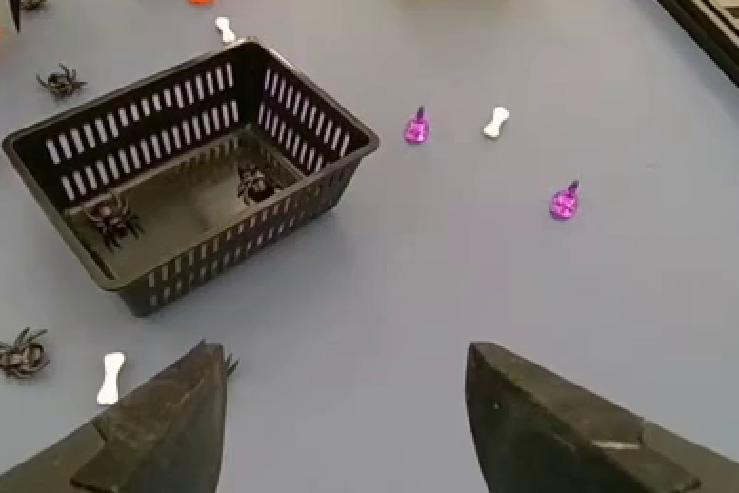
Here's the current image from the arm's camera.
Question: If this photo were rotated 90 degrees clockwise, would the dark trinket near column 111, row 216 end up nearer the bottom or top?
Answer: top

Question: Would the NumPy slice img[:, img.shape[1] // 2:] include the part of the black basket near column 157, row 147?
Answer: no

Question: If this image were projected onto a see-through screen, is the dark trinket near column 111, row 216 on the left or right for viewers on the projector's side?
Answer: left

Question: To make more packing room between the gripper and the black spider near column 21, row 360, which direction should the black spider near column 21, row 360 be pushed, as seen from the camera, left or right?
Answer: left

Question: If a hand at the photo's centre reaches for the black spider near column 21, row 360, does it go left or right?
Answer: left

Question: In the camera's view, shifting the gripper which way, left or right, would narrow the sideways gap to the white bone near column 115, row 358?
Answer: left

